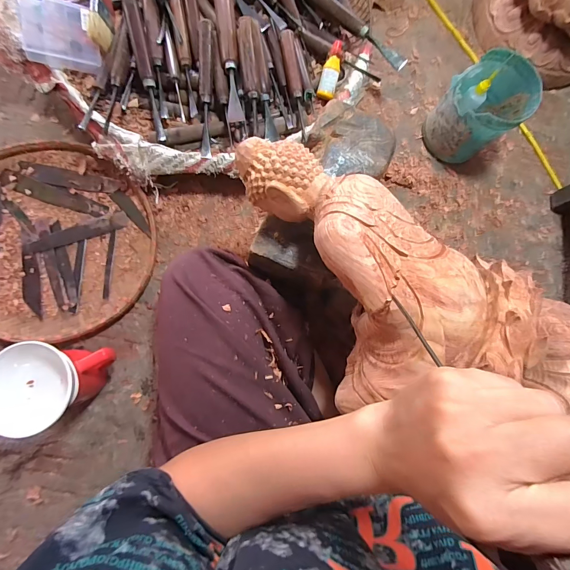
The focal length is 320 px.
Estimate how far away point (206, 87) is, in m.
0.439
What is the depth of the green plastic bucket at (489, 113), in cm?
50.3
